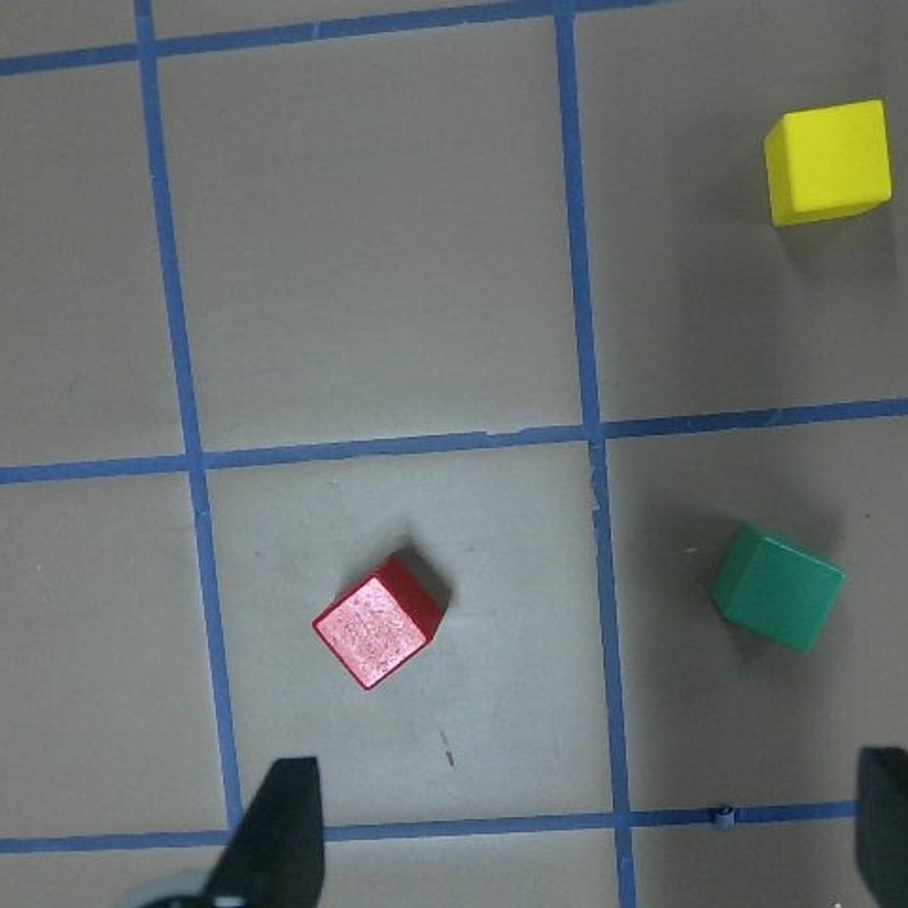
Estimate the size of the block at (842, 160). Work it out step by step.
True size ≈ 5.8 cm
Endpoints: (769, 171), (887, 154)
Apparent size = √((887 - 769)² + (171 - 154)²) = 119 px
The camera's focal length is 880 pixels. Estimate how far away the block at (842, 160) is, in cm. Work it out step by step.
Distance from the camera = focal length × true size / apparent size = 880 × 5.8 / 119 = 42.9 cm
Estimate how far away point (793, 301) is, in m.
0.498
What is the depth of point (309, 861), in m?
0.137
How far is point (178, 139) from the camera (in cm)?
50.7
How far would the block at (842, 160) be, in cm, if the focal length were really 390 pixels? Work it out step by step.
Distance from the camera = focal length × true size / apparent size = 390 × 5.8 / 119 = 19.0 cm
